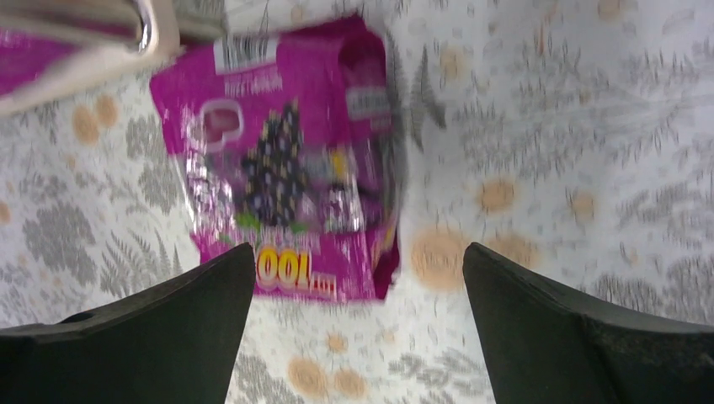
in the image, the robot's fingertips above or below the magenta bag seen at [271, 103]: below
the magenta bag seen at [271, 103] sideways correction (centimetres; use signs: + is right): -4.7
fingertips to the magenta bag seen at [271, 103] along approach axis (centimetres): 8.5
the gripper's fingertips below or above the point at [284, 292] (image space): above
